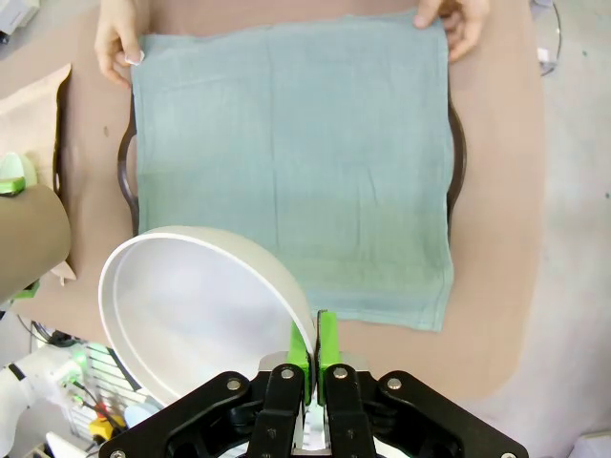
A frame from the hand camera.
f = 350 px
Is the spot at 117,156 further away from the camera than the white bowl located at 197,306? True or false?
True.

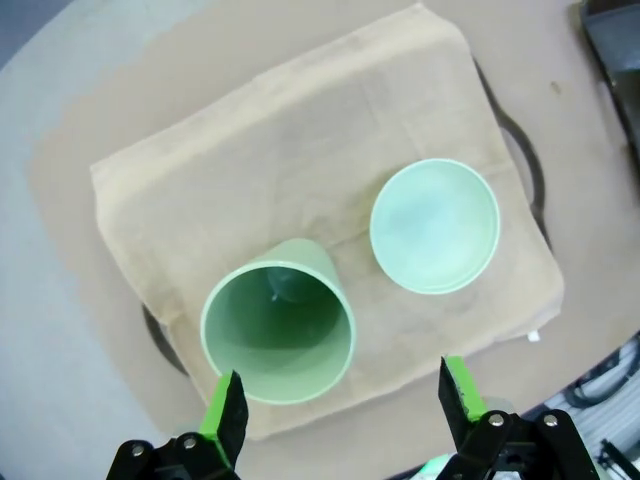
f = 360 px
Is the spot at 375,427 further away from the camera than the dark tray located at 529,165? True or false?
True.

